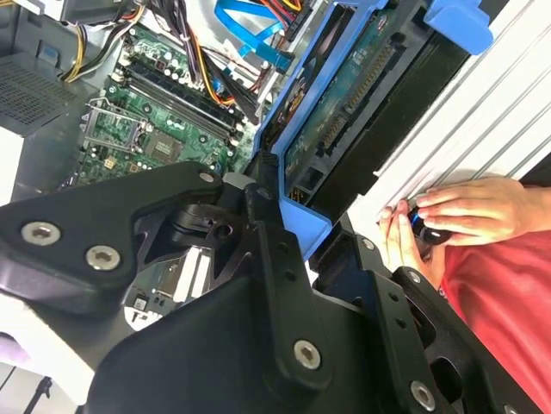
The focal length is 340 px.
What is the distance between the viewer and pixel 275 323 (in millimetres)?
65

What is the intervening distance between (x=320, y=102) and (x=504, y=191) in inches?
16.60

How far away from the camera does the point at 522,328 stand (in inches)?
23.14

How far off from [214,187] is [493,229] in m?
0.44

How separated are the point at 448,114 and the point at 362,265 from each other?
15.90 inches

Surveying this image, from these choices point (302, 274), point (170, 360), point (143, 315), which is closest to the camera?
point (170, 360)

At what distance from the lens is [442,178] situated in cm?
48.5

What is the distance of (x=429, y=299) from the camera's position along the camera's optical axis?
0.353 ft

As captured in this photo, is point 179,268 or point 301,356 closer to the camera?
point 301,356

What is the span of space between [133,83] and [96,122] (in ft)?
0.25

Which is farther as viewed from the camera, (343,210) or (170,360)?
(343,210)

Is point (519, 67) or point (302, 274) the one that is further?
point (519, 67)

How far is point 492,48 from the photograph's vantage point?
15.48 inches

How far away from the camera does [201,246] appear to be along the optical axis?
106 millimetres

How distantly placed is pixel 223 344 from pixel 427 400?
0.04m

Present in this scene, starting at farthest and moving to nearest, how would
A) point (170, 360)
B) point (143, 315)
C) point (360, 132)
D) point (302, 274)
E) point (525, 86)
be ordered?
point (525, 86)
point (143, 315)
point (360, 132)
point (302, 274)
point (170, 360)

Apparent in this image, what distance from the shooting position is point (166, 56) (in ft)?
1.23

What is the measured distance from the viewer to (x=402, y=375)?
67 mm

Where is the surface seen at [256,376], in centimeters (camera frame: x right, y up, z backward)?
(-0.3, -3.1, -6.2)

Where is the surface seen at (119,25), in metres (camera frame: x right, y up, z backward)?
(-0.164, 0.191, -0.359)

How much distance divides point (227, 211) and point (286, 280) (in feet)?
0.13

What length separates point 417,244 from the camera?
50.1cm

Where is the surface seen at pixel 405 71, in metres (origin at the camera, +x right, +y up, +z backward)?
(0.038, 0.039, -0.100)
